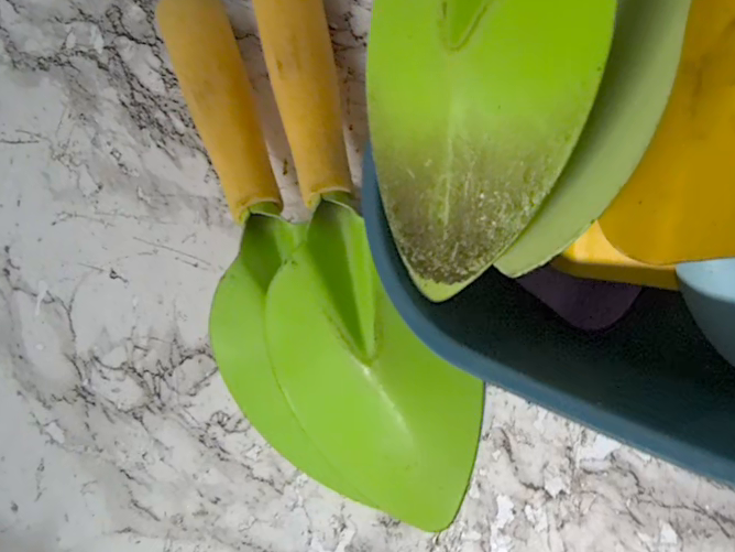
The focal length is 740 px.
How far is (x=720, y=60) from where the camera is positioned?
158mm

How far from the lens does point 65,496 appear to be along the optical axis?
39.2cm

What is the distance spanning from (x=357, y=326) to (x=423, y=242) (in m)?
0.101

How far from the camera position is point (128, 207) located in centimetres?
37.7

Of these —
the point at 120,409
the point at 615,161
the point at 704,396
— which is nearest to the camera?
the point at 615,161

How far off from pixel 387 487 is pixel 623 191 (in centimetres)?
14.1

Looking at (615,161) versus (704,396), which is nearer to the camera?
(615,161)

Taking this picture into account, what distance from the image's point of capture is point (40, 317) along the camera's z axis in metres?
0.409

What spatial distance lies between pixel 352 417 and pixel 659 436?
13.0 cm

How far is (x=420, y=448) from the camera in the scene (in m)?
0.263

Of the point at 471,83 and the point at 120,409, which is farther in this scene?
the point at 120,409

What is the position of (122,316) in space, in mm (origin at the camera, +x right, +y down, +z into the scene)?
(-96, 14, 376)

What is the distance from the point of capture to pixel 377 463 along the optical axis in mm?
268

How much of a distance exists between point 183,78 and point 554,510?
0.672 feet

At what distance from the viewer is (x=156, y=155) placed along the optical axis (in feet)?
1.209

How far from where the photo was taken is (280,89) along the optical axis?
0.289 m

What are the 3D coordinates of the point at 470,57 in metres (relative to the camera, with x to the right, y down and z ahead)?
(0.022, -0.044, 0.160)

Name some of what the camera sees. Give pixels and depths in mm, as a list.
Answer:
- shovel (489, 53): 157 mm
